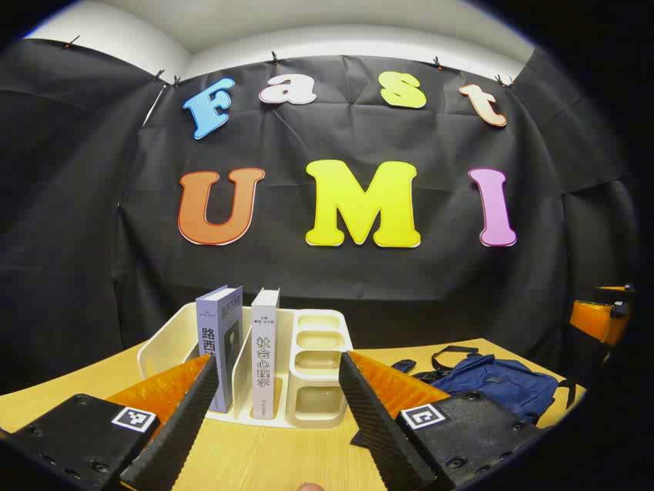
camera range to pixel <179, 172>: 0.733 m.
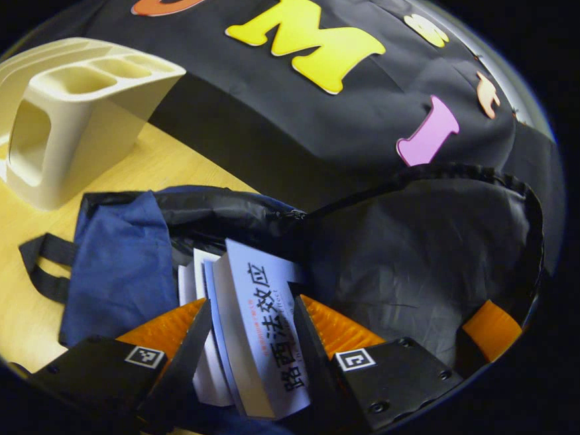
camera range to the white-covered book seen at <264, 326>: 0.119 m.
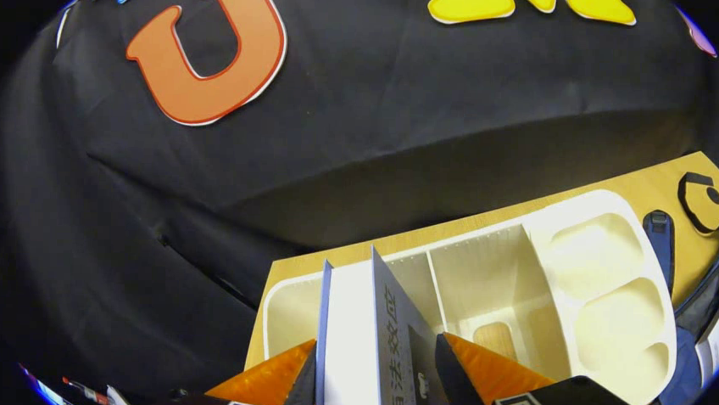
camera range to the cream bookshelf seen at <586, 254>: 0.158 m.
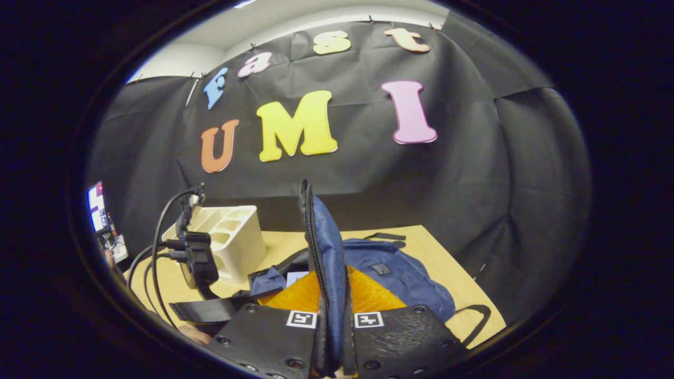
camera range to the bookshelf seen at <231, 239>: 0.336 m.
